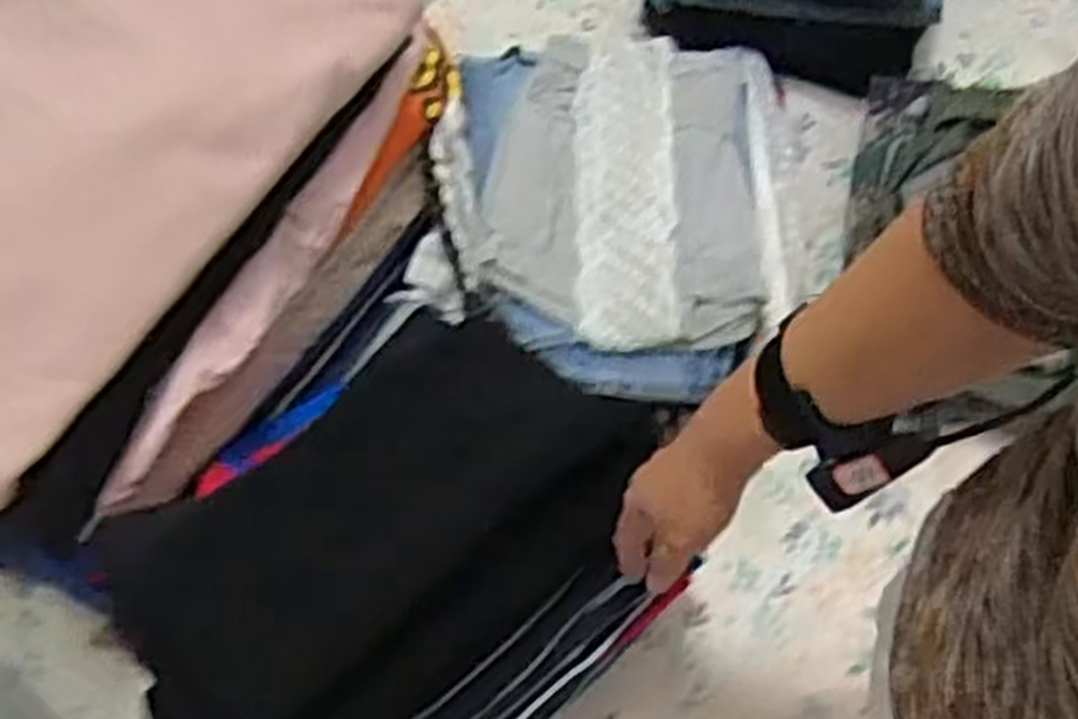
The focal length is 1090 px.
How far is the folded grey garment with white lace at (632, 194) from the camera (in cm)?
95.5
